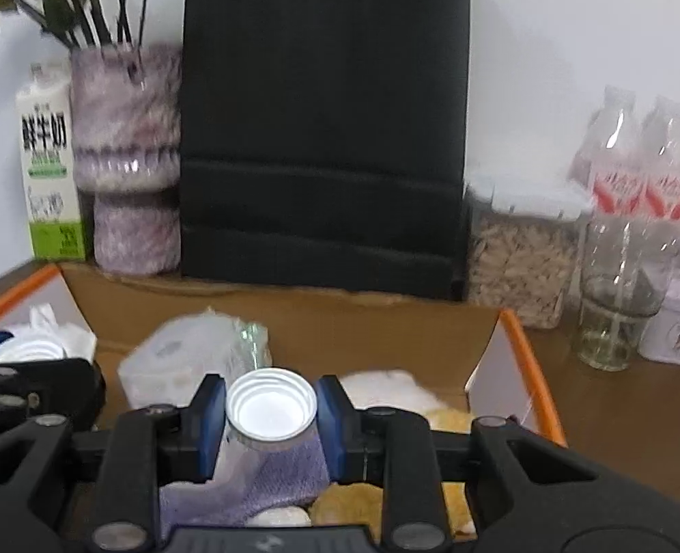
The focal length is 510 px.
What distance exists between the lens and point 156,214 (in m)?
0.492

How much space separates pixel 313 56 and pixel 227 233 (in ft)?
0.585

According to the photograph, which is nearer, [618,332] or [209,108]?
[618,332]

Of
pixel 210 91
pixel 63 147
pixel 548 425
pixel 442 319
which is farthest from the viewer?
pixel 63 147

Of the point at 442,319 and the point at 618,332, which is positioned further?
the point at 618,332

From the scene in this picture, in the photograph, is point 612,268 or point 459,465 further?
point 612,268

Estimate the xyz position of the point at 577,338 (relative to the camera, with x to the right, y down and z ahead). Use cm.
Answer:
(21.0, 5.4, 41.1)

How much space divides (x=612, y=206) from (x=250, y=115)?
342mm

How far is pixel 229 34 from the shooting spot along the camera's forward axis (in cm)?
39.7

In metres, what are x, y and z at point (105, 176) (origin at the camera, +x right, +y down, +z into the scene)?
(-0.224, -0.097, 0.446)

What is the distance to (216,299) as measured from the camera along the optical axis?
0.339m

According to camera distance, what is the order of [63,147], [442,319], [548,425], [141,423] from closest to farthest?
[141,423] → [548,425] → [442,319] → [63,147]

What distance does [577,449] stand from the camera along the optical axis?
0.974 feet

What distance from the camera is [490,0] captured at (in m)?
0.435

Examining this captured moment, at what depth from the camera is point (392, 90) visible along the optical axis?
0.384m

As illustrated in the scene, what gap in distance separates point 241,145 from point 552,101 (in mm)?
312

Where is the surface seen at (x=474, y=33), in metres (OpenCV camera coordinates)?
(0.140, -0.237, 0.452)

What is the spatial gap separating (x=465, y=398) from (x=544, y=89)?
1.044ft

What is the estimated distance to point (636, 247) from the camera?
1.325 ft

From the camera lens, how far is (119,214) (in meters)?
0.480

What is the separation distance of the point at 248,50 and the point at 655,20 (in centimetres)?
41.5

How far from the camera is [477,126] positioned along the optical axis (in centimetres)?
48.9

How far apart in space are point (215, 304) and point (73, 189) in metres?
0.292
